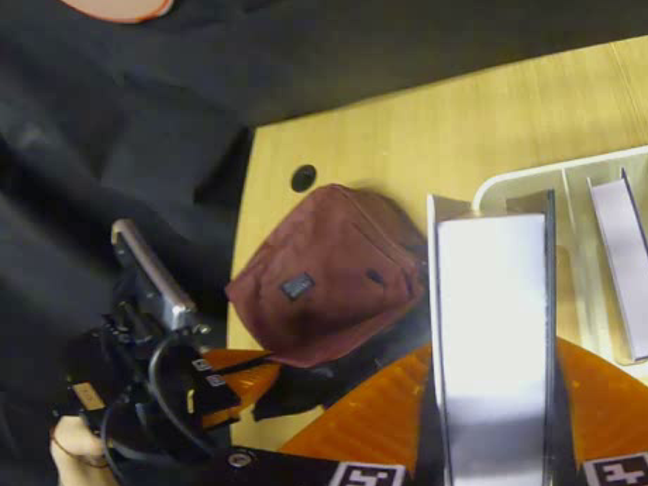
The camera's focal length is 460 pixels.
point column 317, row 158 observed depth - 76.4 cm.
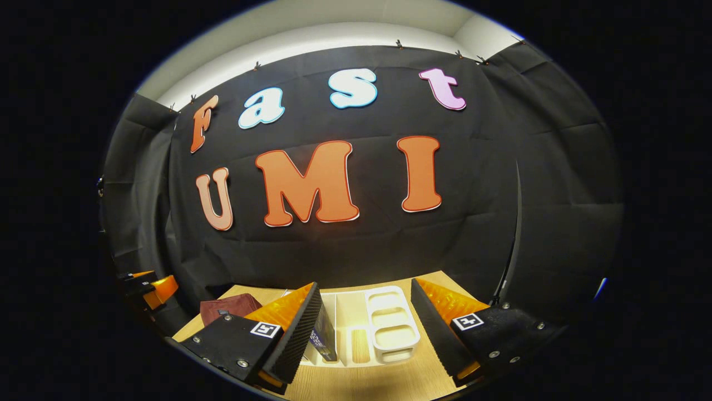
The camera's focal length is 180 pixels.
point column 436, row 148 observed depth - 55.0 cm.
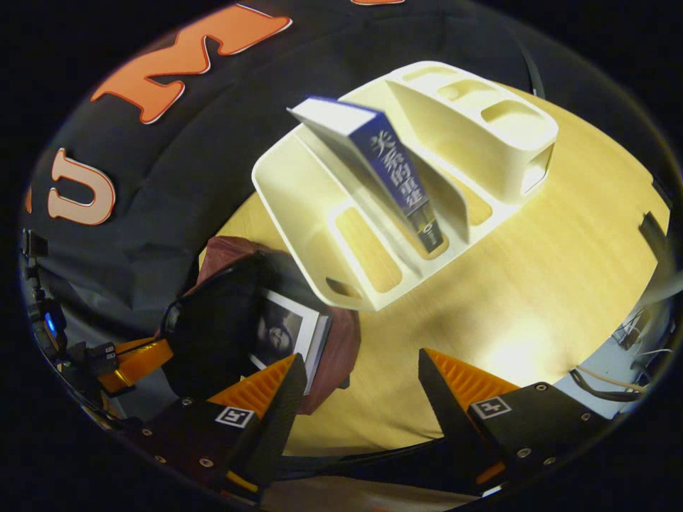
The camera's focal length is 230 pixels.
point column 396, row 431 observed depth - 24.7 cm.
